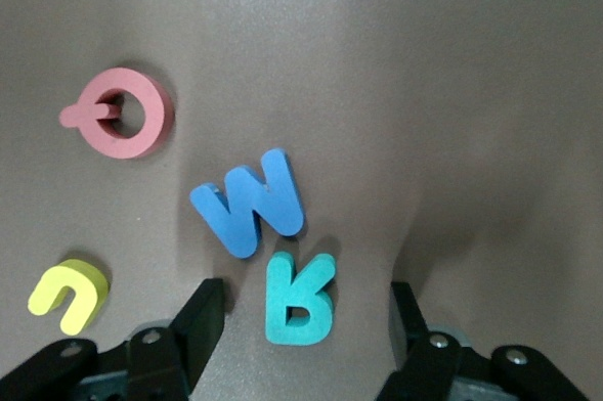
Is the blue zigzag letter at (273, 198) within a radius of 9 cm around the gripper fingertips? Yes
